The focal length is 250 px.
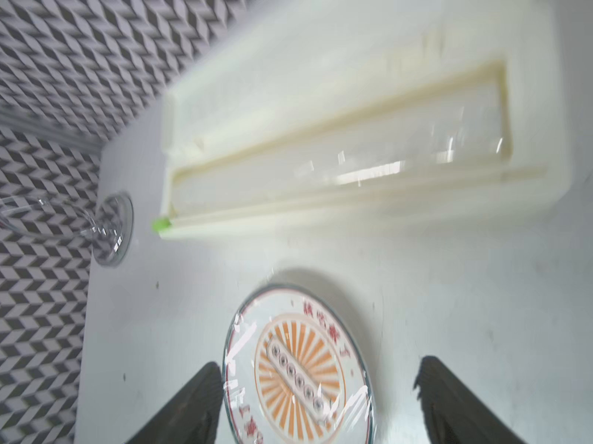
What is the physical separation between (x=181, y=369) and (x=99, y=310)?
1.001 feet

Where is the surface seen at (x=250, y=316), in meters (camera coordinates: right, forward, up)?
(-0.050, 0.267, -0.095)

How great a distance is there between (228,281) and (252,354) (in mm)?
85

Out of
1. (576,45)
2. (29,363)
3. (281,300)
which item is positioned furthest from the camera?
(29,363)

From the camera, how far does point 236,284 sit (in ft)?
0.976

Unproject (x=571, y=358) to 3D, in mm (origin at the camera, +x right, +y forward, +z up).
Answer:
(160, 145, -75)

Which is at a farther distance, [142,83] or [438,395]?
[142,83]

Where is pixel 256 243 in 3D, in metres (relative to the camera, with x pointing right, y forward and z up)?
(-0.047, 0.289, -0.024)

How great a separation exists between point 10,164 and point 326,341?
77.3cm

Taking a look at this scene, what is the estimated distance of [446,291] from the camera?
18.6 centimetres

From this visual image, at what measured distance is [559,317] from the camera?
151 millimetres

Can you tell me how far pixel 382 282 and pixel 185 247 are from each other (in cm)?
27.9

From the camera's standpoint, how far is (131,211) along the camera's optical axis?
49.0 cm

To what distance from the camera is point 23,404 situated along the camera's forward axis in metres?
0.484

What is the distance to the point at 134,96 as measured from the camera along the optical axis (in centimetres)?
55.8

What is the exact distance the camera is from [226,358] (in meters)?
0.278

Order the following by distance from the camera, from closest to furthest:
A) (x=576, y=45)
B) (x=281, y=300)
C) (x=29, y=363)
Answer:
(x=576, y=45) → (x=281, y=300) → (x=29, y=363)

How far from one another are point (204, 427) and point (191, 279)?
0.956 feet

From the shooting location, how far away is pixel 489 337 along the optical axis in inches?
6.60

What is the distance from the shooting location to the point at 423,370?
89mm

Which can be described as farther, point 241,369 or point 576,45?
point 241,369

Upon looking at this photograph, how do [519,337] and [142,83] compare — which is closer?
[519,337]

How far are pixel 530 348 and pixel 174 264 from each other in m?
0.396
